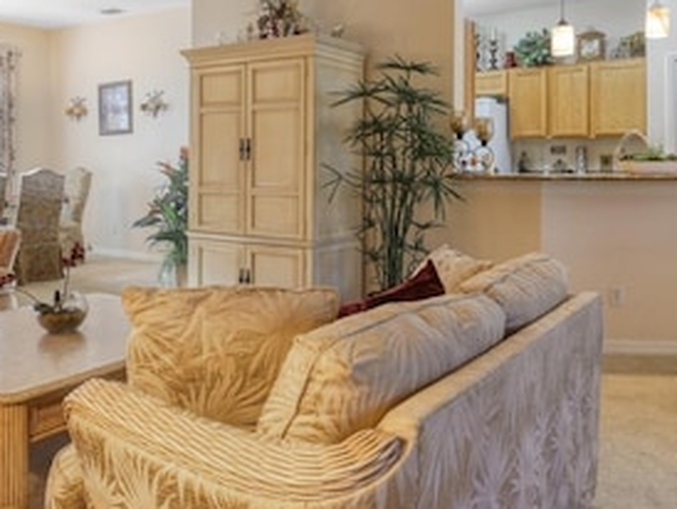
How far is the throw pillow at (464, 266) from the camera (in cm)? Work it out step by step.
Edge pixels: (446, 292), (491, 260)
Physical size ~ 15.3 cm
Apparent size = sqrt((491 - 446)**2 + (292 - 260)**2) = 55 px
Focal length ~ 700 px
Depth = focal length * physical size / apparent size = 700 * 15.3 / 55 = 194.7 cm
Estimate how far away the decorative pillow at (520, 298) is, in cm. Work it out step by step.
Edge pixels: (457, 287), (570, 294)
Physical size ~ 29.6 cm
Apparent size = sqrt((570 - 457)**2 + (294 - 287)**2) = 113 px
Depth = focal length * physical size / apparent size = 700 * 29.6 / 113 = 183.4 cm
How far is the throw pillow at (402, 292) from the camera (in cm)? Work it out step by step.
Edge pixels: (341, 318), (435, 265)
Physical size ~ 27.6 cm
Apparent size = sqrt((435 - 341)**2 + (318 - 265)**2) = 108 px
Depth = focal length * physical size / apparent size = 700 * 27.6 / 108 = 178.9 cm
